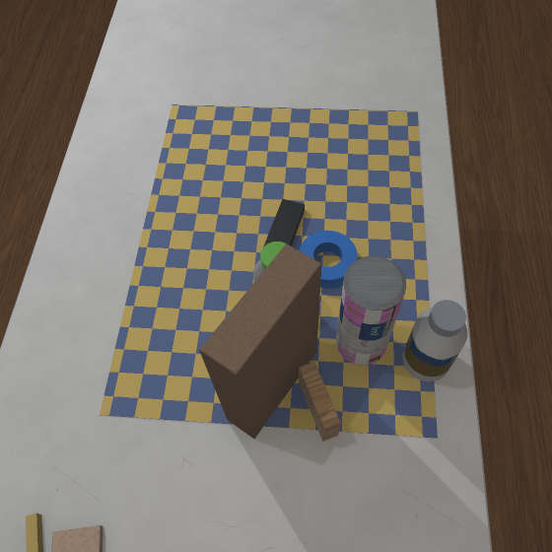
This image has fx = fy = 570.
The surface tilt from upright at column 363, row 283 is 90°.
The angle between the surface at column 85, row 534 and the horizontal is 0°.
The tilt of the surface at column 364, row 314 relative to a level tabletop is 90°.
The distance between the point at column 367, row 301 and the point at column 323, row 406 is 113 mm.
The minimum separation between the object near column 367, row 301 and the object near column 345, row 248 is 44 mm.
